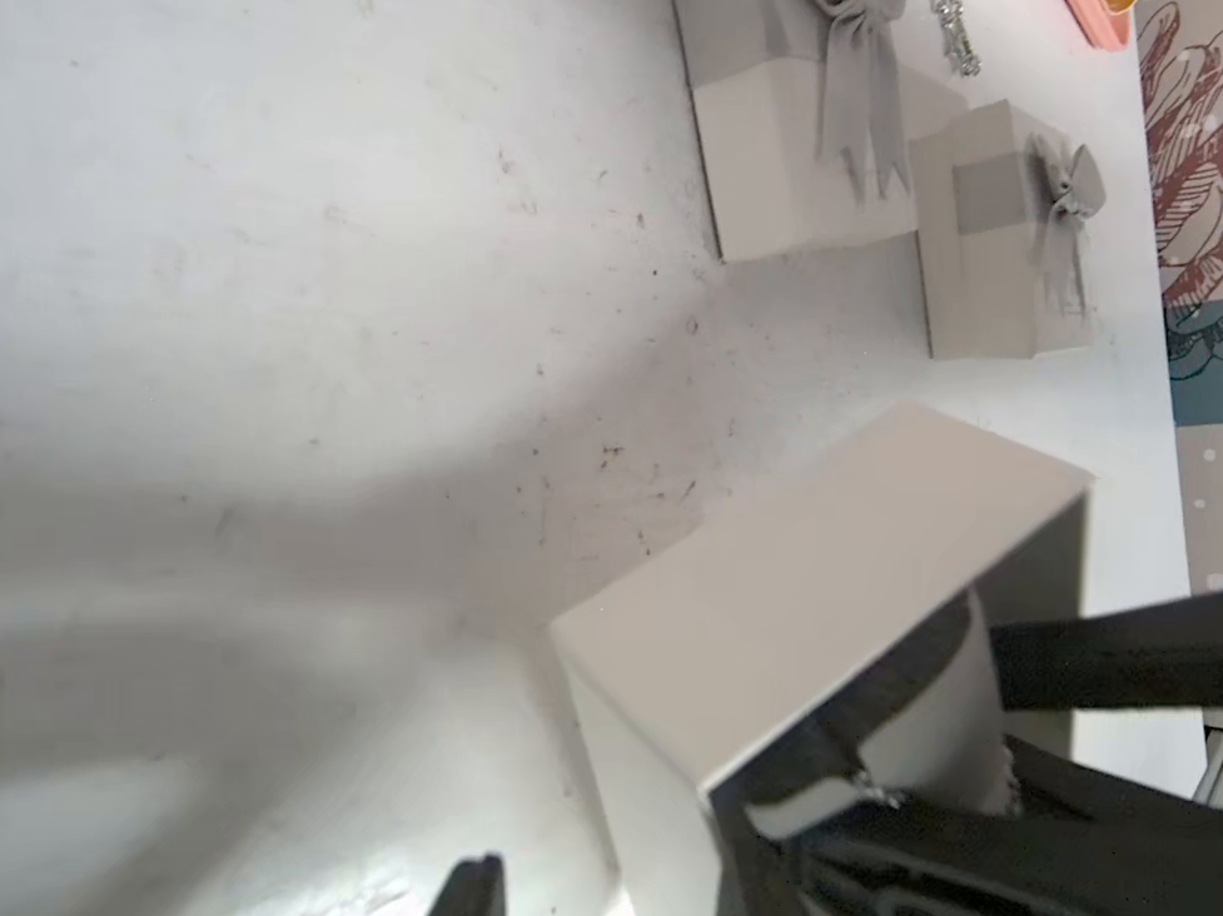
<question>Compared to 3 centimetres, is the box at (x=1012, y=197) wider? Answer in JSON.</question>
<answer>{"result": true}</answer>
